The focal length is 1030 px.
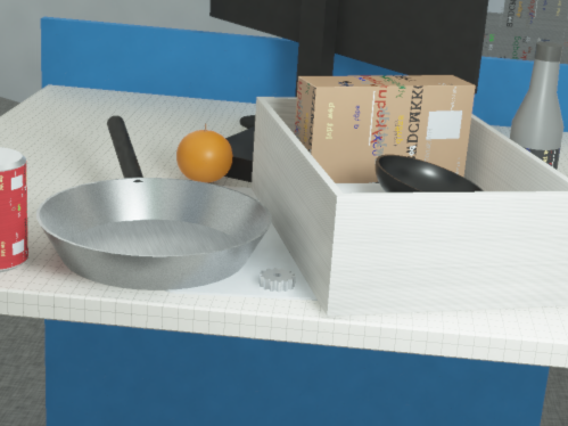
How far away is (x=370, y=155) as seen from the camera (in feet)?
3.896

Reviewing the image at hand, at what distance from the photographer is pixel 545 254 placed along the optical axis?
3.309ft

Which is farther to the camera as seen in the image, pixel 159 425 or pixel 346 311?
pixel 159 425

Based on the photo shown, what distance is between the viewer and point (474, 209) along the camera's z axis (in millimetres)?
973

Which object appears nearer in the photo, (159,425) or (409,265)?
(409,265)

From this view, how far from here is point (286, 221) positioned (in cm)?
113.8

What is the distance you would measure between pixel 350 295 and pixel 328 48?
64.0 cm

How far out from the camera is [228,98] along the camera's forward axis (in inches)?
69.73

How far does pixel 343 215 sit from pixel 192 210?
0.940ft

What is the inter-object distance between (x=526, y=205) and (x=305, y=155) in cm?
22.9

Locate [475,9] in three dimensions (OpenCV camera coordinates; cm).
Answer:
(24.5, -26.1, 131.3)

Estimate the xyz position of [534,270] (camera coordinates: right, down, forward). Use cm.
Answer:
(24.8, 5.7, 101.2)

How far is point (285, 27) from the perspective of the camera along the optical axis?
1625 millimetres

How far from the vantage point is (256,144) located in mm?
1290

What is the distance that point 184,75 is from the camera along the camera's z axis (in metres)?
1.766

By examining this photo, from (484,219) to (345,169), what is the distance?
0.796ft
